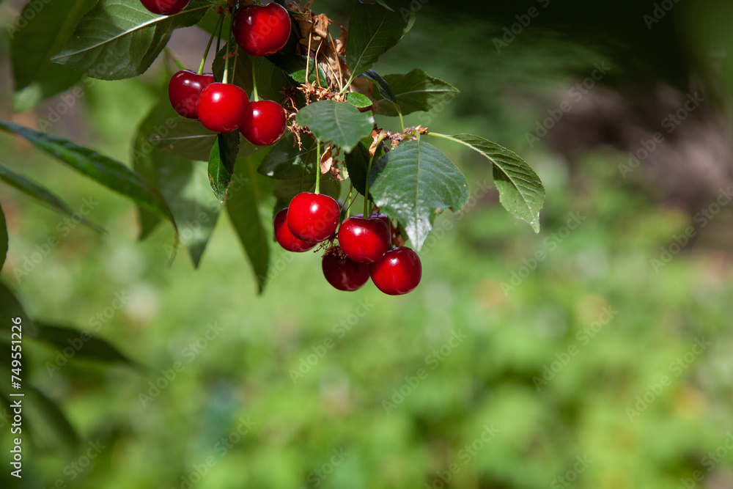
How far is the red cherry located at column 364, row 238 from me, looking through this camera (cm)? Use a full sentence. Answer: Relative to the camera, the red cherry located at column 364, row 238 sits at a depth of 33 centimeters.
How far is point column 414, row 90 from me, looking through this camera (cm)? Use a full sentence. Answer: Relative to the camera, point column 414, row 90 sits at a depth of 38 centimeters.
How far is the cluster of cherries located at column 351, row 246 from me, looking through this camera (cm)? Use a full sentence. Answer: Relative to the camera, the cluster of cherries located at column 351, row 246 sits at a depth of 33 centimeters.
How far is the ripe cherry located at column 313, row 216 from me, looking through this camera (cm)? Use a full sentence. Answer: Relative to the camera, the ripe cherry located at column 313, row 216 sits at a depth of 33 centimeters.
